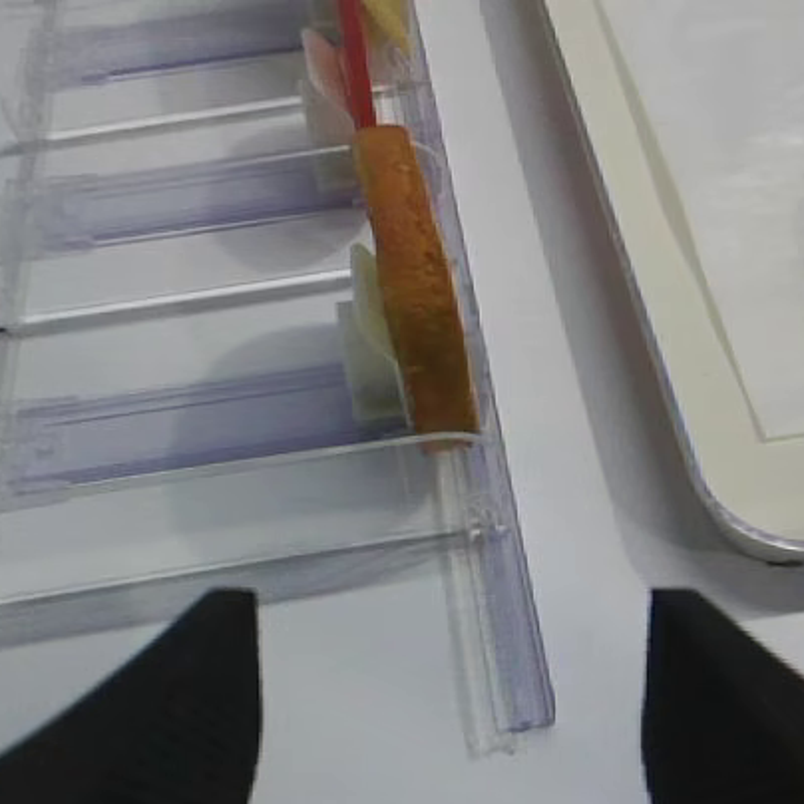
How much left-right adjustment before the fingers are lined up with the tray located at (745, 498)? Seen from the wrist camera, the tray located at (745, 498) is offset from the fingertips by 93mm right.
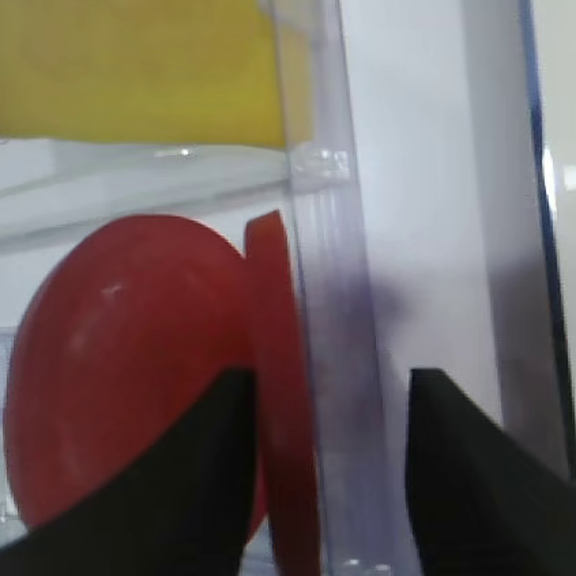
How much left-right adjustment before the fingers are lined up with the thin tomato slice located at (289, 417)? Seen from the wrist camera, the thin tomato slice located at (289, 417) is offset from the fingertips by 7mm left.
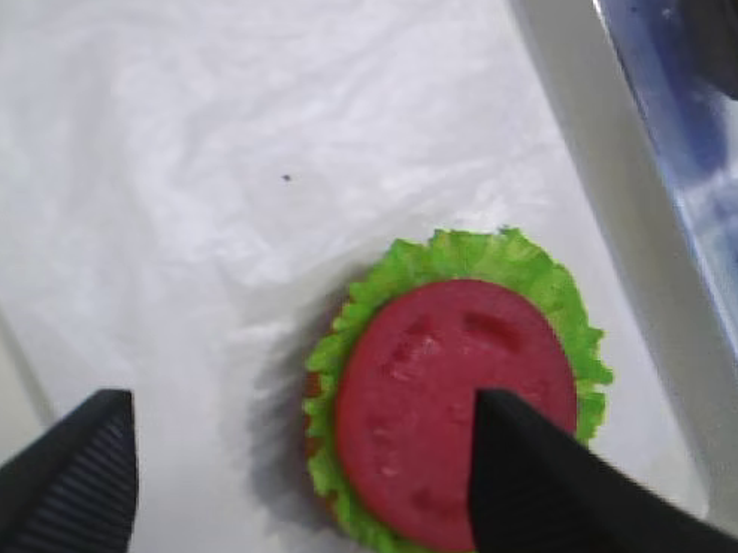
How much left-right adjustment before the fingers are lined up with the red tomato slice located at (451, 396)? Seen from the wrist camera, the red tomato slice located at (451, 396) is offset from the fingertips by 46mm right.
